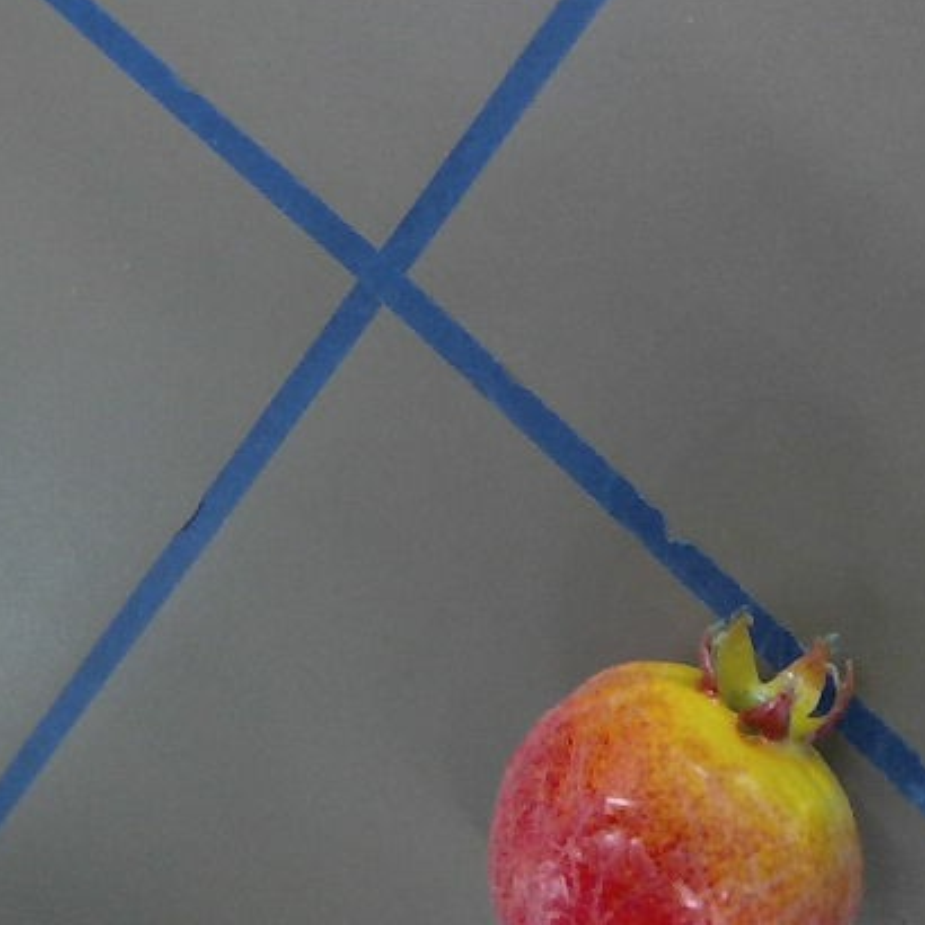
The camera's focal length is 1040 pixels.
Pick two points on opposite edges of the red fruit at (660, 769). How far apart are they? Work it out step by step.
Actual span ≈ 6.8 cm
Edges: (508, 769), (826, 769)
Span in the image = 826 - 508 = 318 px
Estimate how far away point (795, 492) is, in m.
0.249
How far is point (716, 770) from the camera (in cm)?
20.4
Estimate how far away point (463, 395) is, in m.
0.279
